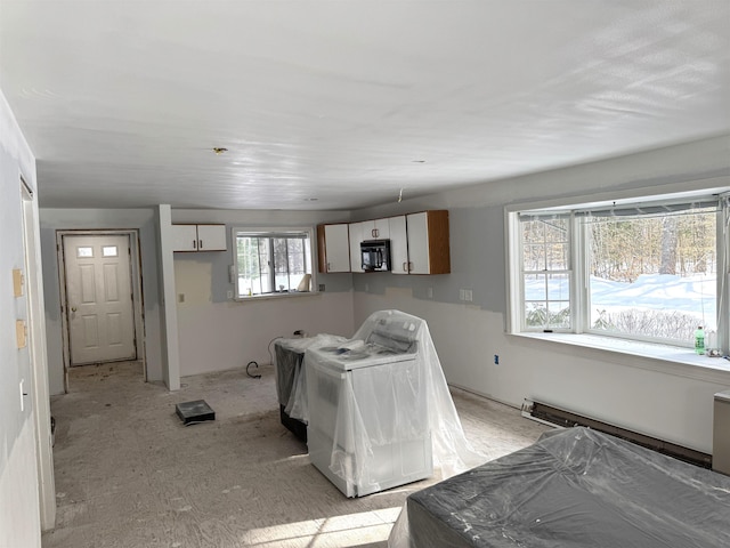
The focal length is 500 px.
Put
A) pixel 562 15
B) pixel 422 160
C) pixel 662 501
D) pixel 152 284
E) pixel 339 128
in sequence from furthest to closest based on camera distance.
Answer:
1. pixel 152 284
2. pixel 422 160
3. pixel 339 128
4. pixel 662 501
5. pixel 562 15

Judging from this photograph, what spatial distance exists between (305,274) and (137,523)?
15.9ft

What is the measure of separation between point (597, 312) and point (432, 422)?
213cm

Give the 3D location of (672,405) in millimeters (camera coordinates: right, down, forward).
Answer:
(2299, 985, 3736)

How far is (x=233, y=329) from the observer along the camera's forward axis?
711 centimetres

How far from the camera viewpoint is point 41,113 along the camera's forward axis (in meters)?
2.22

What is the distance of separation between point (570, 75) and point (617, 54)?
23 cm

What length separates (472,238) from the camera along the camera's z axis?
552cm

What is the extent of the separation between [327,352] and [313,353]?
0.37 ft

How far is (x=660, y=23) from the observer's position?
1542 millimetres

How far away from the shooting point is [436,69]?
6.18 feet

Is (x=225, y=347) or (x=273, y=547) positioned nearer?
(x=273, y=547)

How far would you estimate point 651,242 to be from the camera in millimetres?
4242

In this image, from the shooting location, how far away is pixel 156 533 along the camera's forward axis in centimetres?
305

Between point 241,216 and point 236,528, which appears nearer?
point 236,528

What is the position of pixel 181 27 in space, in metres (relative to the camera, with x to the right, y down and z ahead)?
(-0.54, -0.72, 1.46)

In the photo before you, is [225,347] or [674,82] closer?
[674,82]

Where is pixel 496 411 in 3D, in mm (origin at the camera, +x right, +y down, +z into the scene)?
(1320, 1377, 5004)

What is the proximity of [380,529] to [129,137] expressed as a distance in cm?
268

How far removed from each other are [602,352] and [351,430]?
229 centimetres

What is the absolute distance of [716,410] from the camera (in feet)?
10.6

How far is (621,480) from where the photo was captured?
2273 mm

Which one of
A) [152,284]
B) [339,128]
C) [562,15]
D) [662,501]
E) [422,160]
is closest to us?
[562,15]
